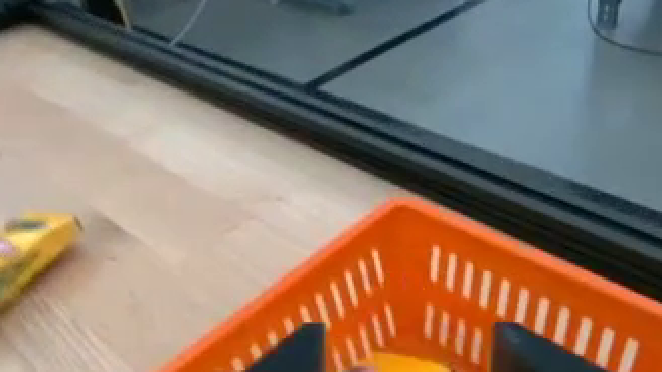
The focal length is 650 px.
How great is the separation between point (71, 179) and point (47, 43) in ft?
0.826

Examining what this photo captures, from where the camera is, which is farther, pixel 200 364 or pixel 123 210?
pixel 123 210

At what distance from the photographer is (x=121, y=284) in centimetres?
30.0

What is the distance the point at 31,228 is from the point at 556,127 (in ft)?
6.191

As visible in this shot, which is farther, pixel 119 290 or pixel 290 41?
pixel 290 41

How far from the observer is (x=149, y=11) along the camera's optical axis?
11.046 ft

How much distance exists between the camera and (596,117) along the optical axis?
6.613ft

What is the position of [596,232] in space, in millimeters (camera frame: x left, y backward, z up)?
(-110, -265, -19)

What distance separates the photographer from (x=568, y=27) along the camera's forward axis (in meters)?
2.602

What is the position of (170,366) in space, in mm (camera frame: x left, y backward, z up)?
(45, -180, -51)

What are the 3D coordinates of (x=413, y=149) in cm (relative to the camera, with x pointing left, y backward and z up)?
(-4.3, -33.7, 1.8)

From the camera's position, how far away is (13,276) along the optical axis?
0.965ft

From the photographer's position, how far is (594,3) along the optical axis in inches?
108.63

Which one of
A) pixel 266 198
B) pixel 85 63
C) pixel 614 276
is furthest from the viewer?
pixel 85 63

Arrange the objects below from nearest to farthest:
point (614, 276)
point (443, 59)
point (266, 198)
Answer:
point (614, 276) < point (266, 198) < point (443, 59)

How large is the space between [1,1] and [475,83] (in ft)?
6.157

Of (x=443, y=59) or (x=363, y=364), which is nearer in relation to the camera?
(x=363, y=364)

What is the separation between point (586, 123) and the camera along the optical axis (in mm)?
1992

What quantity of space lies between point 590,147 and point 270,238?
1.748 metres

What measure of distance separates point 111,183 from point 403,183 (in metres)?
0.167

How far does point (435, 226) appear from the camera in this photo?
8.74 inches

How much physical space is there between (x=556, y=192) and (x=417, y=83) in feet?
6.908

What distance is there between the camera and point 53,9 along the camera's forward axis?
0.608 meters
